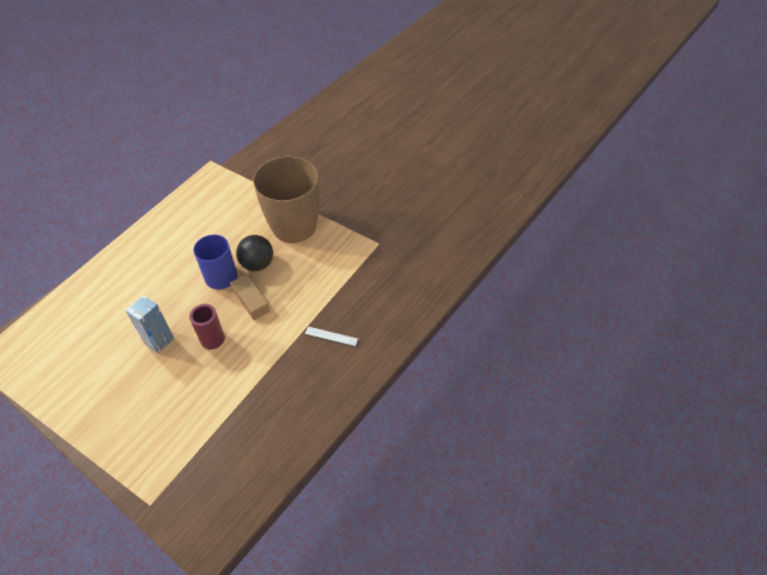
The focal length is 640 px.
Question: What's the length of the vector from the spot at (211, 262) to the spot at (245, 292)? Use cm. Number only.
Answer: 7

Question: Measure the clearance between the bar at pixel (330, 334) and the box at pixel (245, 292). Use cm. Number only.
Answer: 7

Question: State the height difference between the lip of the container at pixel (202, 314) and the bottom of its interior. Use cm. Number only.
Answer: 6

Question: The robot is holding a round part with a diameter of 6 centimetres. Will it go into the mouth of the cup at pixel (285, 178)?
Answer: Yes.

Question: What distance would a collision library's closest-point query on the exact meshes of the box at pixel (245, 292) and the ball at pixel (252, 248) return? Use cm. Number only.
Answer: 1

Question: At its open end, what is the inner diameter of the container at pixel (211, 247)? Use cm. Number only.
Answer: 5

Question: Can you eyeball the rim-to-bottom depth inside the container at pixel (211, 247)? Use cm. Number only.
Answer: 6

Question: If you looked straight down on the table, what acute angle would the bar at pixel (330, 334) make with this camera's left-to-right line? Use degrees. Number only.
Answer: 16

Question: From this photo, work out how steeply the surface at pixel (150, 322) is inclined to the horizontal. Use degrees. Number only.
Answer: 90

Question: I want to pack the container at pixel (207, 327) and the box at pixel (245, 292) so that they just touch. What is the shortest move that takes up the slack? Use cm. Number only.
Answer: 5

